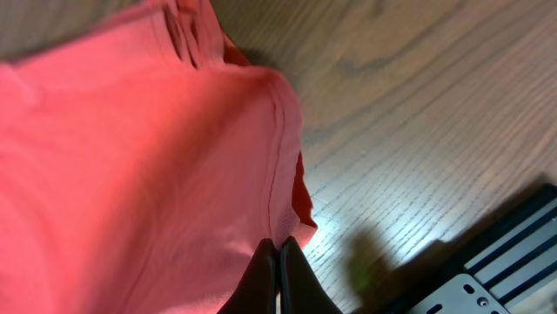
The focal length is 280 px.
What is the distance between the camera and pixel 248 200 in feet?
0.903

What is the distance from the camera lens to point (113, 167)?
30.0cm

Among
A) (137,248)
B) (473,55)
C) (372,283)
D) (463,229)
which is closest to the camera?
(473,55)

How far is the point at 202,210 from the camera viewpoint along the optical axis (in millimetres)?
286

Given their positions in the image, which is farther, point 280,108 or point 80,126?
point 80,126

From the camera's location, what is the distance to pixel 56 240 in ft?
1.055

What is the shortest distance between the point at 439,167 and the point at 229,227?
0.206 m

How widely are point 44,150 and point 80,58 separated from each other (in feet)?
0.366

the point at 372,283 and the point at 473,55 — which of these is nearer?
the point at 473,55

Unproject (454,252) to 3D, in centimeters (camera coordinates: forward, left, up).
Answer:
(26.9, -17.2, -9.3)

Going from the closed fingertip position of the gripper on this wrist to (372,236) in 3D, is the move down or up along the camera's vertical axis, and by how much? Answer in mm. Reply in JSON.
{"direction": "down", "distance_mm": 45}

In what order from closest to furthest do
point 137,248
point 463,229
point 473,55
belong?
1. point 473,55
2. point 463,229
3. point 137,248

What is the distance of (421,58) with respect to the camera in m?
0.240

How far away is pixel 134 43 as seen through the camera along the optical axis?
26.2cm

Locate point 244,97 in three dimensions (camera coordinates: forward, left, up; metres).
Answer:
(0.264, 0.030, 0.055)

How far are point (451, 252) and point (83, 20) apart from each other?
0.420m

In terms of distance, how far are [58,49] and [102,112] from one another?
0.072m

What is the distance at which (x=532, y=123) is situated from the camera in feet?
0.782

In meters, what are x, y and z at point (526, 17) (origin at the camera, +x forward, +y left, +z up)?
(0.224, -0.200, 0.111)

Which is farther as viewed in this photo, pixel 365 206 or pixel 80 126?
pixel 80 126

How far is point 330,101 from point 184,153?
15.0 cm

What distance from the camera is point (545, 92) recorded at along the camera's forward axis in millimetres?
233

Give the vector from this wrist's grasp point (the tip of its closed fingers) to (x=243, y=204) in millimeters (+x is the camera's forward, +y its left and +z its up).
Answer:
(182, 32, -13)

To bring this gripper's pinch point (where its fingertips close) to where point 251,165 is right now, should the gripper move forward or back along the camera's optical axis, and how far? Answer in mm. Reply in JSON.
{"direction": "forward", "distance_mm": 177}

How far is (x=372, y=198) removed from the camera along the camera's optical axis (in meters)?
0.269

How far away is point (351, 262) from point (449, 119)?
0.163 metres

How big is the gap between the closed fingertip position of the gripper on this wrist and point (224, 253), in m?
0.209
